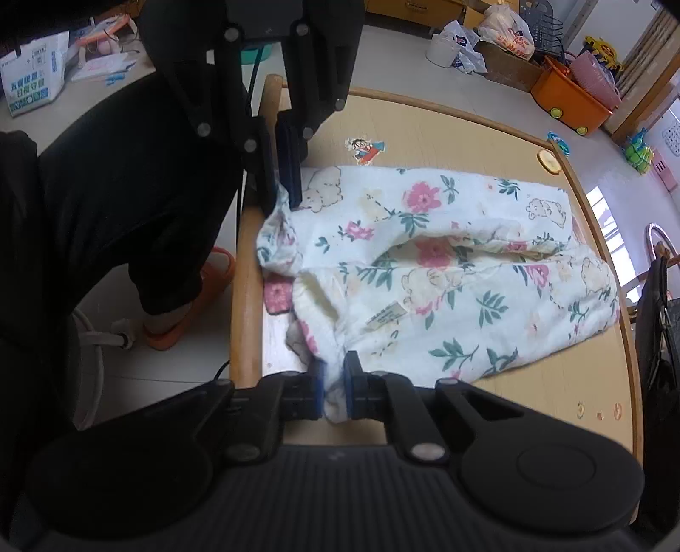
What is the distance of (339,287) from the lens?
0.163 metres

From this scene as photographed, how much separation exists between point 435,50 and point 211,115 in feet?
5.561

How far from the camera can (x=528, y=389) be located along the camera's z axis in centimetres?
19.4

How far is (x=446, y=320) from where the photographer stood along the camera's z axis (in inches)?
6.86

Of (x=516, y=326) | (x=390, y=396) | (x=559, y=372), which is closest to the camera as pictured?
(x=390, y=396)

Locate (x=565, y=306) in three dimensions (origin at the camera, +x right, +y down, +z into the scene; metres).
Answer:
(0.175, 0.017, 0.192)

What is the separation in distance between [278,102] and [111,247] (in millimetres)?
229

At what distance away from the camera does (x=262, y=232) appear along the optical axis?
18.0 cm

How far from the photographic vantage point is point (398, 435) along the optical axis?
65 millimetres

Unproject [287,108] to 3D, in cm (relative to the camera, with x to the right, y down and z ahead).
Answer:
(-4.3, -16.2, 25.6)

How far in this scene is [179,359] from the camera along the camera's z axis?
0.585 meters

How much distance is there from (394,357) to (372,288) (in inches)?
1.61

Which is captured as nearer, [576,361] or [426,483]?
[426,483]

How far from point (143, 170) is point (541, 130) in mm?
1771

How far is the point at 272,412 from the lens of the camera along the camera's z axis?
7.4cm

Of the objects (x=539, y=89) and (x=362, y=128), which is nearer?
(x=362, y=128)

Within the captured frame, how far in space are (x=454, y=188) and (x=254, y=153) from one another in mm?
146

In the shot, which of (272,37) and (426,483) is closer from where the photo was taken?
(426,483)

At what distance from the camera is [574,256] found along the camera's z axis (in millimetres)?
211

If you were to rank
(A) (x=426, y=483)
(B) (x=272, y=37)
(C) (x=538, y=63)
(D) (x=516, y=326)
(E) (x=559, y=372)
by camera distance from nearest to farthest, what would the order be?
(A) (x=426, y=483), (B) (x=272, y=37), (D) (x=516, y=326), (E) (x=559, y=372), (C) (x=538, y=63)

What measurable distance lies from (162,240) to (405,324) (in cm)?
28.0

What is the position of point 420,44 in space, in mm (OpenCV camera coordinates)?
(493, -1376, 1374)

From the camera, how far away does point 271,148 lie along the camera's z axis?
174 millimetres
